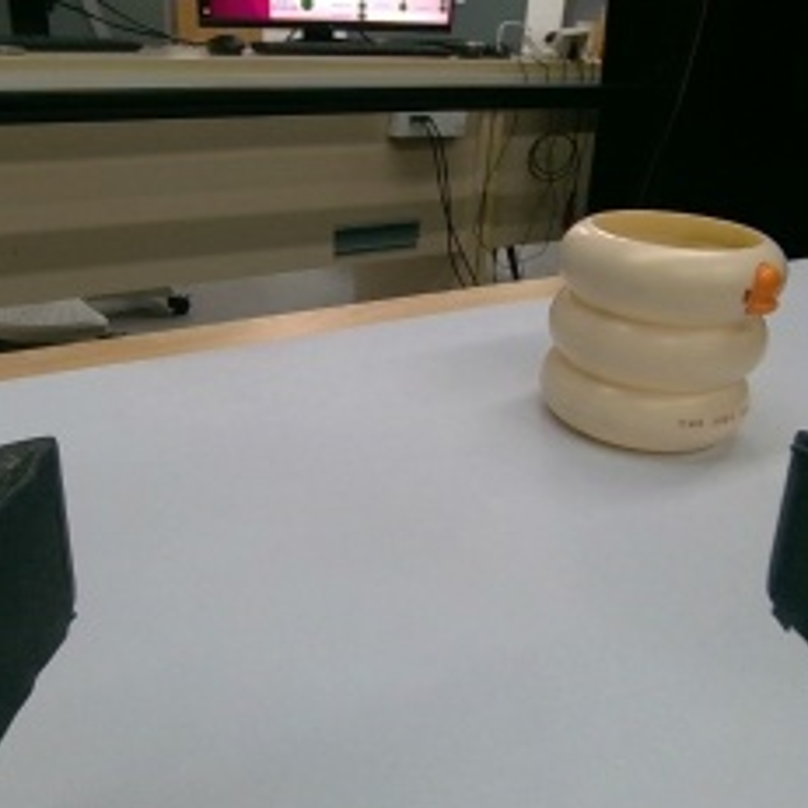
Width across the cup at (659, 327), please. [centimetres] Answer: approximately 9.7 cm
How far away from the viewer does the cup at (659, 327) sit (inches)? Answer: approximately 13.3 in
